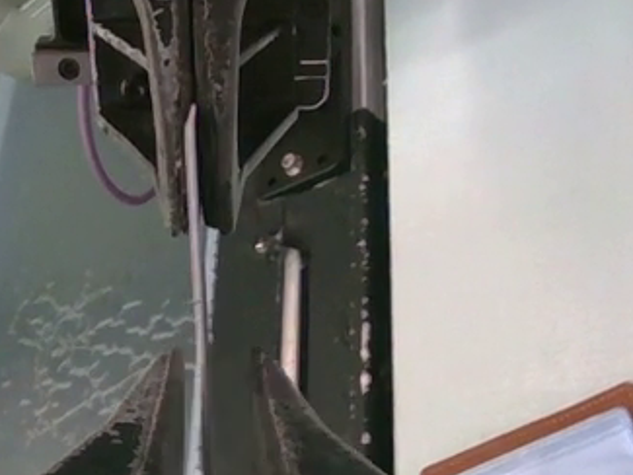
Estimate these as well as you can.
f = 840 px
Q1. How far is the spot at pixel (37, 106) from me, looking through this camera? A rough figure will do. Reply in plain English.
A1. Maybe 84 cm.

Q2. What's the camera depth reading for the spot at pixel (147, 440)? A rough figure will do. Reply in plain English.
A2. 10 cm.

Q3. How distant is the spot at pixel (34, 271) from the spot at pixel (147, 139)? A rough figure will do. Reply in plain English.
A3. I get 56 cm.

